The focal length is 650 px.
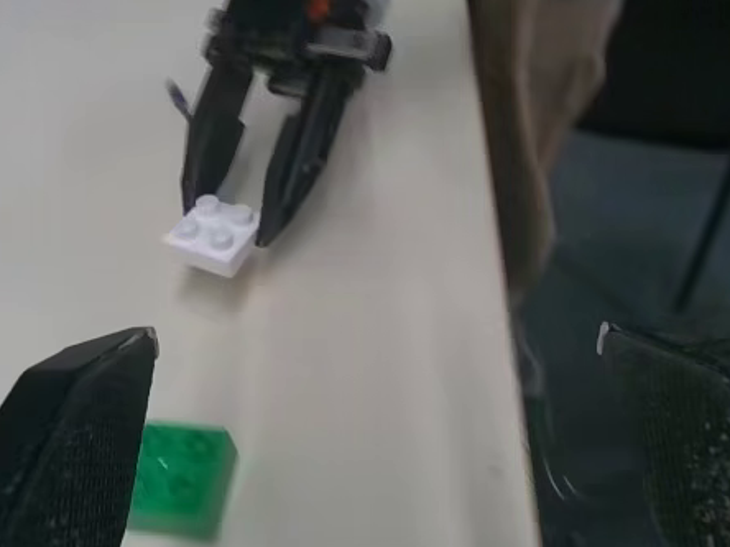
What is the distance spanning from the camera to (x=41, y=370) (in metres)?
0.074

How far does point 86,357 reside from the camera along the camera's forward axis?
0.079m

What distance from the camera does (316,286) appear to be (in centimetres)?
26.3

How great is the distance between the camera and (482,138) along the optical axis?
12.66 inches

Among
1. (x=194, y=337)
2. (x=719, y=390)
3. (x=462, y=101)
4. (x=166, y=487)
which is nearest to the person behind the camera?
(x=719, y=390)

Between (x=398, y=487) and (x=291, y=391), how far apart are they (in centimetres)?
5.2

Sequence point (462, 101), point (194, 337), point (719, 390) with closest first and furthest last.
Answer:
1. point (719, 390)
2. point (194, 337)
3. point (462, 101)

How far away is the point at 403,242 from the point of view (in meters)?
0.278

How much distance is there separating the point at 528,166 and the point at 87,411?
821mm

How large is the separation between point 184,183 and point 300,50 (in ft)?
0.239

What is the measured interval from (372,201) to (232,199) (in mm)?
66

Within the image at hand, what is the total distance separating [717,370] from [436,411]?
0.497ft

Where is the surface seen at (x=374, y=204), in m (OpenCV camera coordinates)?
(0.004, -0.031, 0.295)

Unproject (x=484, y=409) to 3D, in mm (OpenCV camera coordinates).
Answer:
(40, 46, 222)

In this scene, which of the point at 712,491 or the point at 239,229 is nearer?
the point at 712,491

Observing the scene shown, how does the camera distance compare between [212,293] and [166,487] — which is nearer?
[166,487]

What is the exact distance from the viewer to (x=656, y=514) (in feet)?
0.287

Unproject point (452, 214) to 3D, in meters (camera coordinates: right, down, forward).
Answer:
(0.038, -0.026, 0.287)

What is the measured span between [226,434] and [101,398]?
0.127 metres

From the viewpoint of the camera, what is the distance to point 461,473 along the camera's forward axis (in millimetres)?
206

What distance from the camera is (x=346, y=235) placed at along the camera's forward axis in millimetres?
282

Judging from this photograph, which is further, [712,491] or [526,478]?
[526,478]

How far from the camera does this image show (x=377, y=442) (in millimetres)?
215
